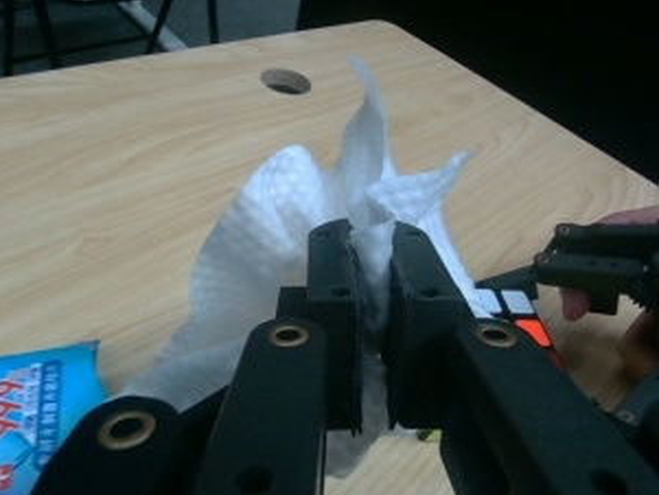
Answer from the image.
The camera sees pixel (274, 119) at a depth of 40.9 centimeters.
Straight-line distance, pixel (250, 469) to pixel (633, 136): 92.6 centimeters.
In camera coordinates, pixel (563, 171) has a depth of 46.6 centimeters.
Of pixel (333, 53) and pixel (250, 469), nearest the camera position is pixel (250, 469).
Pixel (82, 36) is farther from the camera than pixel (189, 211) by 117.5 centimeters.
Seen from the camera, pixel (633, 136) lies at a depth of 79.2 centimeters.
